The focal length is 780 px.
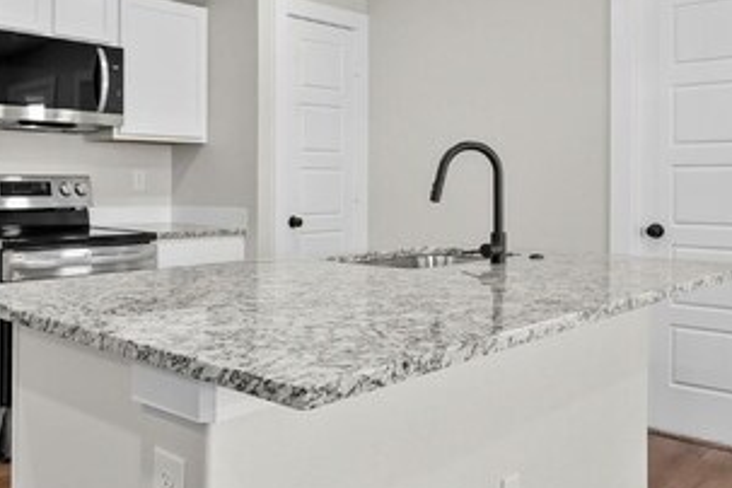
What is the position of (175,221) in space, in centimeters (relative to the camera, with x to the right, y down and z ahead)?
(-110, -13, 439)

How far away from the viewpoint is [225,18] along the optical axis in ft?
13.4

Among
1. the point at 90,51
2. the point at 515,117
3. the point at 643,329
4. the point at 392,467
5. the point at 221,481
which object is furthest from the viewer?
the point at 515,117

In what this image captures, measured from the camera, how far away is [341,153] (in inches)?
182

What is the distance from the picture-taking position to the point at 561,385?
2.12m

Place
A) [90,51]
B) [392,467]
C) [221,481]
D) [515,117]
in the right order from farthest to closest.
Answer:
[515,117] → [90,51] → [392,467] → [221,481]

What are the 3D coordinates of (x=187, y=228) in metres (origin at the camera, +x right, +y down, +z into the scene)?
(-0.95, -0.08, 4.08)

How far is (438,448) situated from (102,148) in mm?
2927

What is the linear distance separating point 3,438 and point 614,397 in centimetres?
225

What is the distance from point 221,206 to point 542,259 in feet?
7.07

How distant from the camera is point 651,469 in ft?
11.1

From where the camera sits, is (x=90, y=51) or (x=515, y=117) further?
(x=515, y=117)

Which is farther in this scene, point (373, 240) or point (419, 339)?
point (373, 240)

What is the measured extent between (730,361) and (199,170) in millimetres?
2635

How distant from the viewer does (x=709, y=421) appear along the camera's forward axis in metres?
3.78

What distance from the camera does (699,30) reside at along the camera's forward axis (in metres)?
3.67

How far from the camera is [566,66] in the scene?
13.1 feet

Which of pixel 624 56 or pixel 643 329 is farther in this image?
pixel 624 56

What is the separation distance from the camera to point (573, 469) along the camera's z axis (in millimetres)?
2219

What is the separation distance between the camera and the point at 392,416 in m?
1.54

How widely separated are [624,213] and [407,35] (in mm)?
1550

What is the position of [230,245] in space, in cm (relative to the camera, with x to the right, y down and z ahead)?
(-69, 0, 391)

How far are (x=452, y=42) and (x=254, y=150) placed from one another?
4.10 ft
